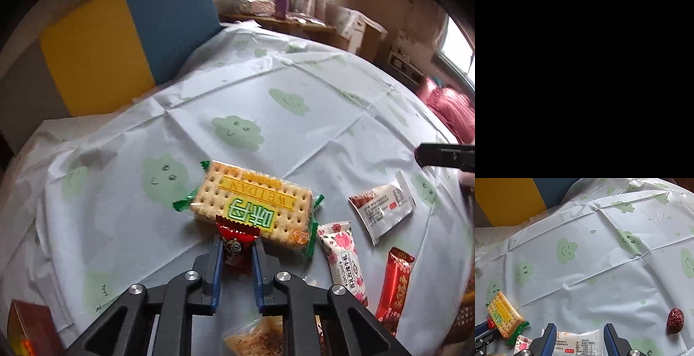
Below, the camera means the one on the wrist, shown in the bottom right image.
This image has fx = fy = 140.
Q: Can you tell how far the white sachet at (580, 347) is from the camera, in centimeters?
A: 15 cm
Q: Would you say the cracker pack at (504, 315) sits under 40 cm away from the camera?
A: yes
Q: Is the point at (594, 307) further back in the scene than the point at (543, 269)?
A: no
Q: Depth comparison between the point at (616, 194) and the point at (652, 229): which is farther?
A: the point at (616, 194)
Q: Tell me how far it is between the cracker pack at (504, 315) and the point at (597, 240). [centimeters]
A: 22 cm
Q: How much is the distance from the point at (652, 229) to the white sachet at (580, 347), in centimeters?
A: 25 cm
